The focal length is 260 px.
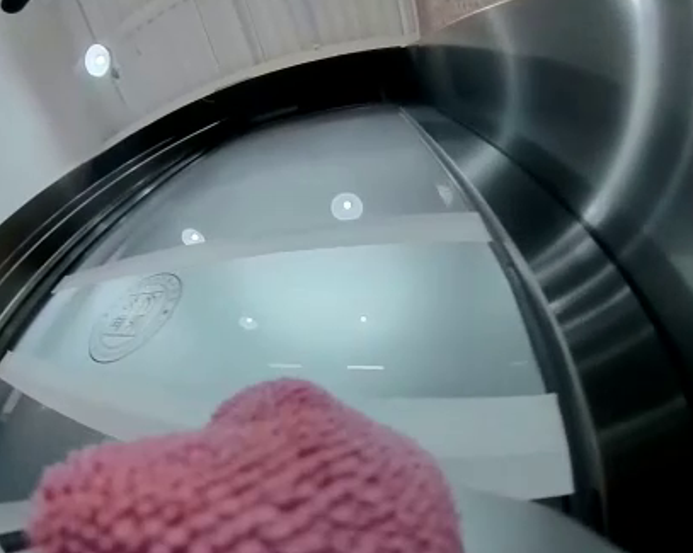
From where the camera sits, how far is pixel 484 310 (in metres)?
0.13

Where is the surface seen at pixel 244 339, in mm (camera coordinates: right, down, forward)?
(-70, 42, 163)

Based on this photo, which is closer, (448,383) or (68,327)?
(448,383)

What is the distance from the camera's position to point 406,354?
4.44 inches

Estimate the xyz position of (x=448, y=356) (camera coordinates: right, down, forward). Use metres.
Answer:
(0.047, 0.035, 0.111)

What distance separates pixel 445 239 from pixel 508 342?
11.7 cm

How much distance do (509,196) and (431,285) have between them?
0.578ft

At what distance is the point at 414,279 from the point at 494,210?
4.83 inches

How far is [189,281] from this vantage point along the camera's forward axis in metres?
0.23

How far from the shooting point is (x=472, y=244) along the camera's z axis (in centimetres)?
20.7

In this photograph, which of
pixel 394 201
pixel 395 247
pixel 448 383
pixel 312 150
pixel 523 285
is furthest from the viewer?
pixel 312 150

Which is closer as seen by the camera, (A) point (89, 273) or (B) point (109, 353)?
(B) point (109, 353)

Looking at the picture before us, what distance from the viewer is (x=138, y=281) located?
0.841ft

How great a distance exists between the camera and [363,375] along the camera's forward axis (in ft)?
0.35

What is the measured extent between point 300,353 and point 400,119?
68.7cm

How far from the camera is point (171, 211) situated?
1.405 feet

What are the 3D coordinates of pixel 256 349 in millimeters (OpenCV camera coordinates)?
(-59, 47, 156)

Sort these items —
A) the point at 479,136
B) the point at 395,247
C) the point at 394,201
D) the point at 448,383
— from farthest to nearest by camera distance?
the point at 479,136, the point at 394,201, the point at 395,247, the point at 448,383

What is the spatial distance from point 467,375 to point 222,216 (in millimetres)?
352

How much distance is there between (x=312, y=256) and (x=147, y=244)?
306mm

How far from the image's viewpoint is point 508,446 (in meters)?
0.08

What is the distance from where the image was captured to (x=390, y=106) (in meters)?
0.85

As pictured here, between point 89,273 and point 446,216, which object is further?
point 89,273
